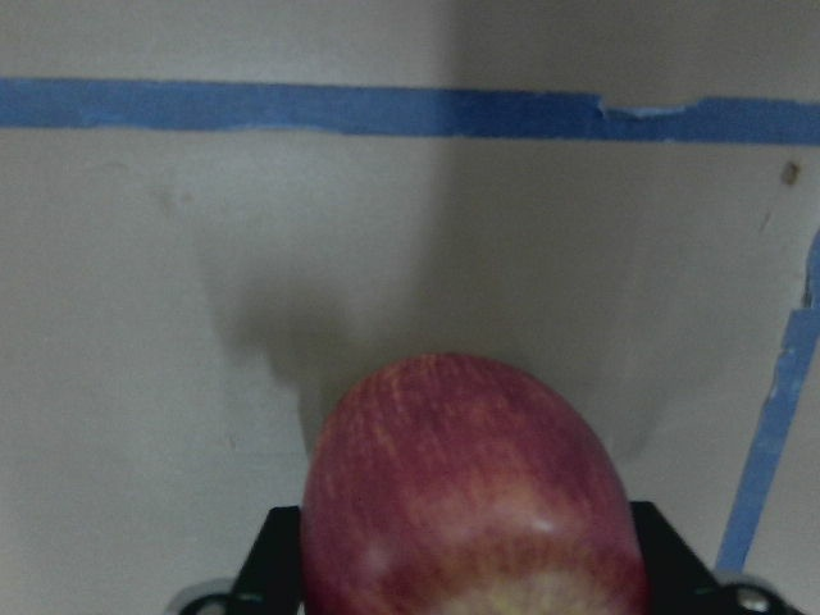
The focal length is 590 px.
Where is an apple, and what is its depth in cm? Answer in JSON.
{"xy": [468, 487], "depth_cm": 11.8}
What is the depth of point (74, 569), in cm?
18.4
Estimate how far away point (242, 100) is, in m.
0.134
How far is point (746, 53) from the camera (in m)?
0.134
